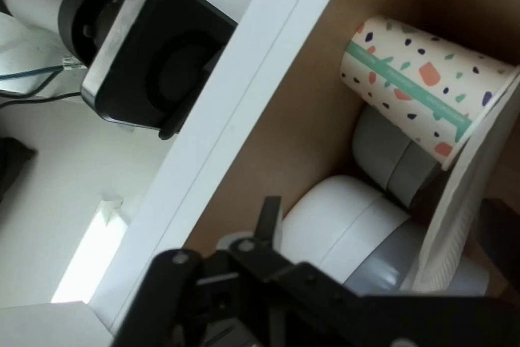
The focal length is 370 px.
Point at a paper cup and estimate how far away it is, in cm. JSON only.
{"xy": [432, 84], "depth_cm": 24.4}
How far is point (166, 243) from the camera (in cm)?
26.9
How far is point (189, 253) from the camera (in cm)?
10.8
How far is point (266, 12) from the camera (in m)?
0.236
